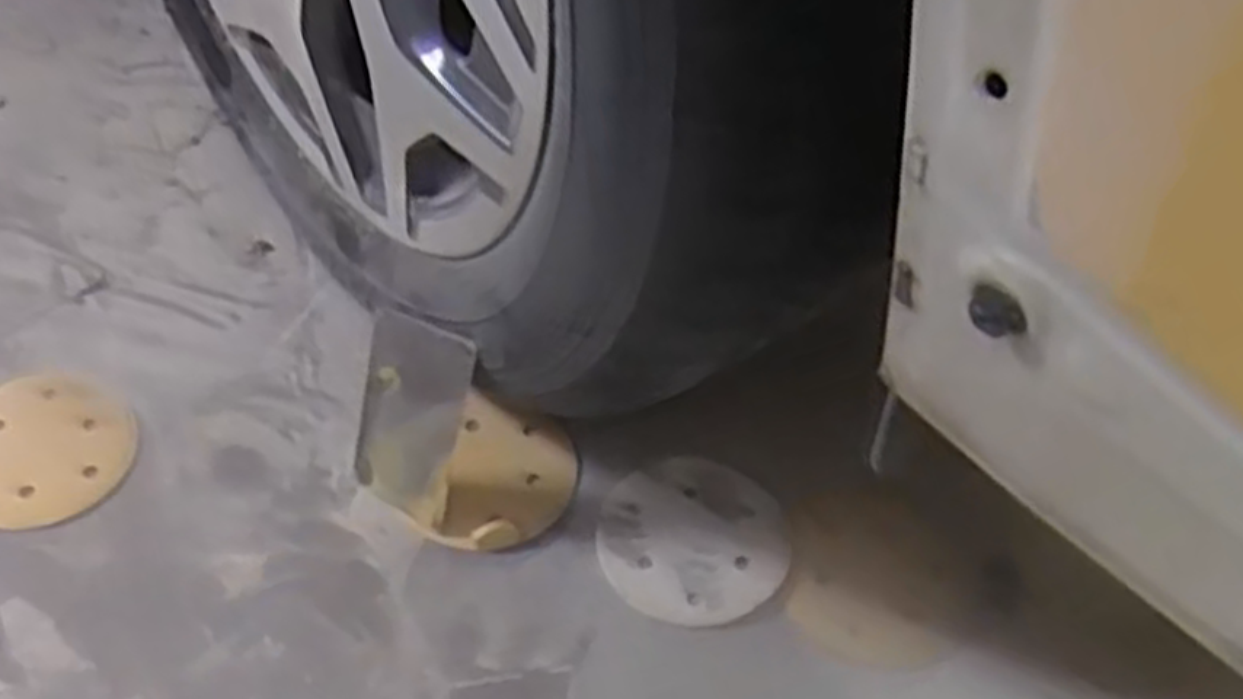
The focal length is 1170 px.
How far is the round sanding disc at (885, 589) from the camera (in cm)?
71.2
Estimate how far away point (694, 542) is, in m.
0.724
